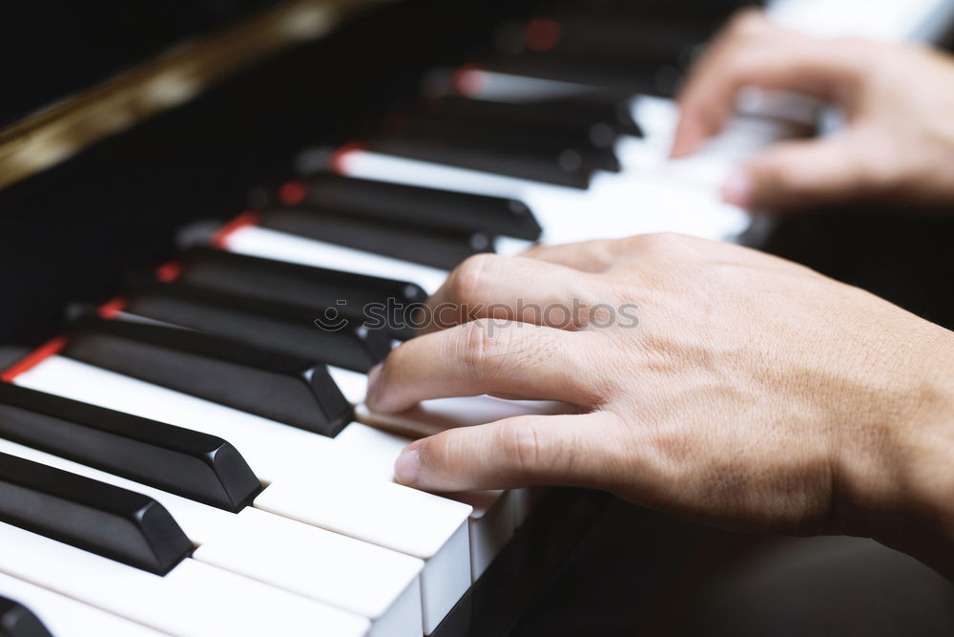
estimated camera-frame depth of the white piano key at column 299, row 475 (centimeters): 37
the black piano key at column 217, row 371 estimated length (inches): 3
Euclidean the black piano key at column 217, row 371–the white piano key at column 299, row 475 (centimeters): 5
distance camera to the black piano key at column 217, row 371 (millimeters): 402
